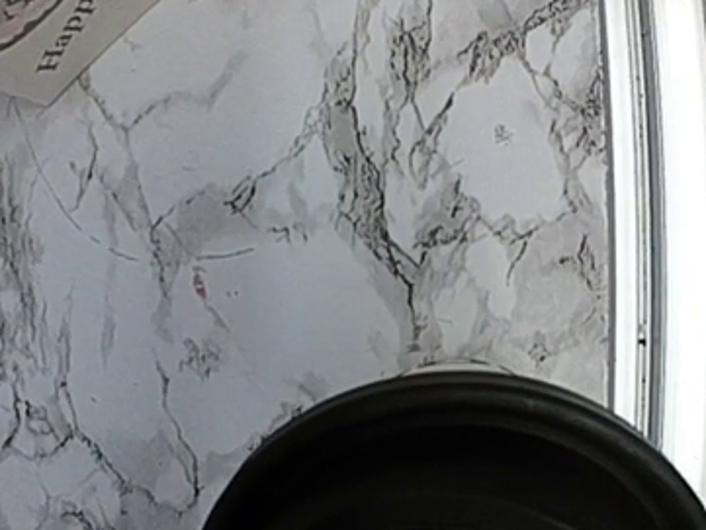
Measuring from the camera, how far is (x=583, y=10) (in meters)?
0.213

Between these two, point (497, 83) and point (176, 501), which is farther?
point (176, 501)

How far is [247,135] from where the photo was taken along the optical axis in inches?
9.35

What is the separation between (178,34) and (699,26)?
195mm

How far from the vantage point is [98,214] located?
0.251 meters

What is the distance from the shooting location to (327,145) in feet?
0.757

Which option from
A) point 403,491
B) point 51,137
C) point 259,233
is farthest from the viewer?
point 51,137

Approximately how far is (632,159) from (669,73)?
0.036 m

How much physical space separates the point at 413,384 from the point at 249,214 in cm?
15.8

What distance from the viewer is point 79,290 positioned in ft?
0.827

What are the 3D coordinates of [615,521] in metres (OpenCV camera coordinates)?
(0.033, 0.032, 0.074)

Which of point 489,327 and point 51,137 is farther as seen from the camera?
point 51,137

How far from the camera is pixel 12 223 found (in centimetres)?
26.0

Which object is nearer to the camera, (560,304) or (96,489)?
(560,304)

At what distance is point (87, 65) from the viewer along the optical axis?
252 mm

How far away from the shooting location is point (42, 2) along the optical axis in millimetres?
203

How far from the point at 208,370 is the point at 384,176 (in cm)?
9.5

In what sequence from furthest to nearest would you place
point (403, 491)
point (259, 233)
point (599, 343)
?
point (259, 233)
point (599, 343)
point (403, 491)

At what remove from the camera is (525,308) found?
0.215 meters

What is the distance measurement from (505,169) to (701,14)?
0.095 meters

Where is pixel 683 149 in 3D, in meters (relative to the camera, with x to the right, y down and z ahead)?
(0.113, -0.042, 0.206)

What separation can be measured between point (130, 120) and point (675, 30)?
0.207 metres

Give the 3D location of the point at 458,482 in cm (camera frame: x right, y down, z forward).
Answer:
(1.2, 2.6, 7.5)
